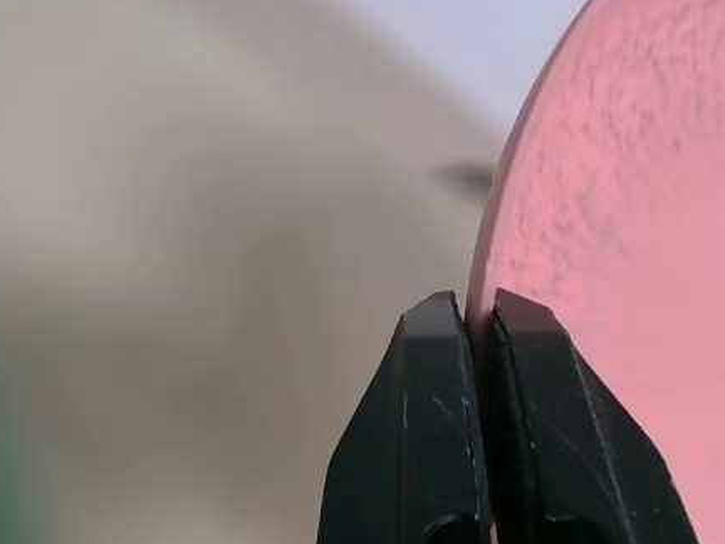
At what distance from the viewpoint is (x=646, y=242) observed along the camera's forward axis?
0.13 meters

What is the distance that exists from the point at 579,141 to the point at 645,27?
3.1cm

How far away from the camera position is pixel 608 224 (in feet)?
0.42

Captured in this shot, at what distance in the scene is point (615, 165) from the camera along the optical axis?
0.427 ft

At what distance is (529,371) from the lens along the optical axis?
7.4 cm

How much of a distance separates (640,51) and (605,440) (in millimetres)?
96

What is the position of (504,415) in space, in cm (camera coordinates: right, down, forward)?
(1.6, 1.6, 7.5)

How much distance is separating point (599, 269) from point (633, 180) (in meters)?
0.02

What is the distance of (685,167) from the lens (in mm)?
139

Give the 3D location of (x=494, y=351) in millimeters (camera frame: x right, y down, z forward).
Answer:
(17, 10, 83)

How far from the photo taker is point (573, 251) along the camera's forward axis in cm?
12.4

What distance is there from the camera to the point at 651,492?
0.207 feet

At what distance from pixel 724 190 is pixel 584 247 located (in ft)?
0.15

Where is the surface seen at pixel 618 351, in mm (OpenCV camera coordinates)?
(50, 16, 128)

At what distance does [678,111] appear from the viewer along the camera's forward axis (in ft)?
0.45

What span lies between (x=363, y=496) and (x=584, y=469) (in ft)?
0.07

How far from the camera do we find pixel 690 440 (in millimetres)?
136

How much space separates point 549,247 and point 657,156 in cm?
3.6
